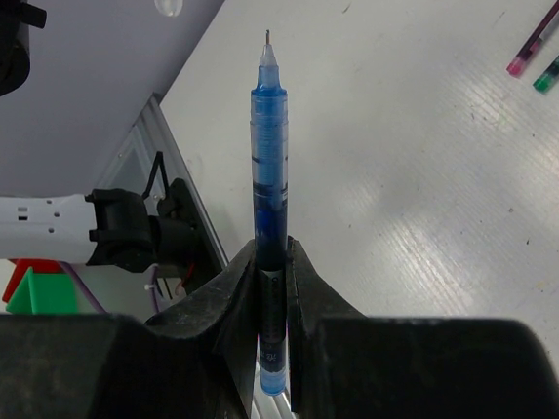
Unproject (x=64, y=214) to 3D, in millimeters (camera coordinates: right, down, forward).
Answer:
(-222, 5, 398)

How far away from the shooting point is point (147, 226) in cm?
45.5

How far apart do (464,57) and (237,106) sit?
29.6cm

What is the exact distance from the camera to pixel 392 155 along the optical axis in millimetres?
359

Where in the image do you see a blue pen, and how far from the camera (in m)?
(267, 153), 0.099 m

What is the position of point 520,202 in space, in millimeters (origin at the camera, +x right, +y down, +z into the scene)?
(182, -6, 284)

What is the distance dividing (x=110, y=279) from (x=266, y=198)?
674 mm

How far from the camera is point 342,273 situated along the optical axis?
38.0cm

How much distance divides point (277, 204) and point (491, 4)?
1.067ft

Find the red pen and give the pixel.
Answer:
(543, 26)

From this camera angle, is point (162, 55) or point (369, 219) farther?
point (162, 55)

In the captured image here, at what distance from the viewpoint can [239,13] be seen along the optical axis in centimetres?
54.7

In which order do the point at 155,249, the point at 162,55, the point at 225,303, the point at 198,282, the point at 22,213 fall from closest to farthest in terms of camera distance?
the point at 225,303, the point at 22,213, the point at 155,249, the point at 198,282, the point at 162,55

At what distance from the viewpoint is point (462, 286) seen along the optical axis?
0.304 m

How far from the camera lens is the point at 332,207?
0.399 meters

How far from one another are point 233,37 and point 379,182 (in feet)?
1.086

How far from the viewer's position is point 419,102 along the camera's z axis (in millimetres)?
347

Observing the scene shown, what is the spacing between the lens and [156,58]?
2.085ft

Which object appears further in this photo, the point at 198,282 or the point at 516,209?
the point at 198,282
